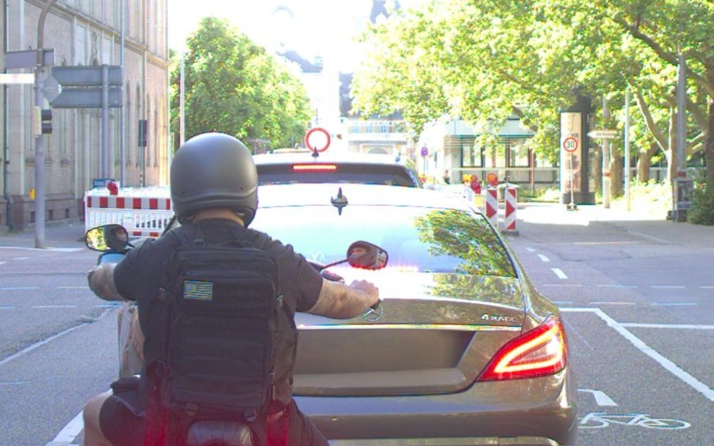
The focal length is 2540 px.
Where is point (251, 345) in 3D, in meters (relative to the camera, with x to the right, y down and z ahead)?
(-0.29, 0.34, 7.10)

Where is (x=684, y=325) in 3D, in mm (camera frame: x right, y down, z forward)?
(3224, 1002, 24921)

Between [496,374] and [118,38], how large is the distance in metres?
66.6

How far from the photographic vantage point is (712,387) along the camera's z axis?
17650mm

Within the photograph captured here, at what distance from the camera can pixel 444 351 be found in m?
9.72

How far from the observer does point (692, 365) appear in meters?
19.9

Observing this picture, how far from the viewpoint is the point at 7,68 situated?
57.4 metres

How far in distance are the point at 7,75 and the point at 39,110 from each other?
3475mm

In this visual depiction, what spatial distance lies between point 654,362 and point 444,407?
34.3 ft

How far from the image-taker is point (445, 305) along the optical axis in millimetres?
9838

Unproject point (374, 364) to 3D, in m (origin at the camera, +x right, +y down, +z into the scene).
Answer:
(0.07, 0.54, 9.76)

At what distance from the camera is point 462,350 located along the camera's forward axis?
9619 mm

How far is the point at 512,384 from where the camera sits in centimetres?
976

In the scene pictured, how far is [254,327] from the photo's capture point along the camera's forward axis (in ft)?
23.1

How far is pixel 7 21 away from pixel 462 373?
4900cm

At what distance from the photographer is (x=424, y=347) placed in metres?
9.77
